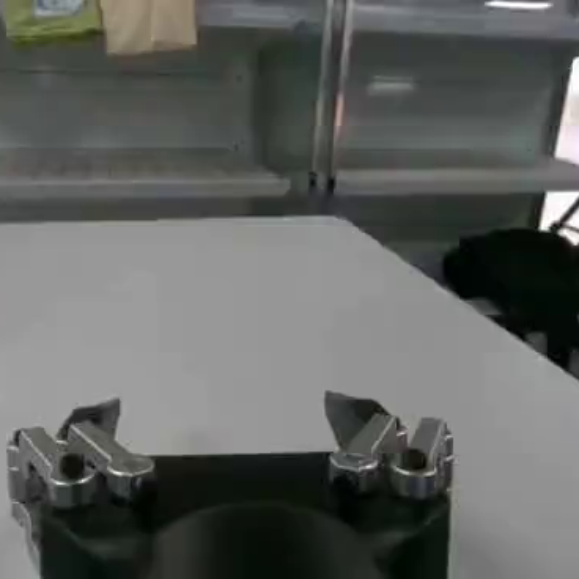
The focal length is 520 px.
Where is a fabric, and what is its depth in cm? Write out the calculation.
Position in the image: (150, 24)
Opposite edges: (104, 27), (195, 27)
Size in the image = 195 - 104 = 91 px
True size ≈ 18.6 cm
Depth = focal length * true size / size in the image = 520 * 18.6 / 91 = 106.3 cm
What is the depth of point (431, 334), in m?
0.406
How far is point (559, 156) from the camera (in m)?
1.739
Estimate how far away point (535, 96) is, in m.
1.645
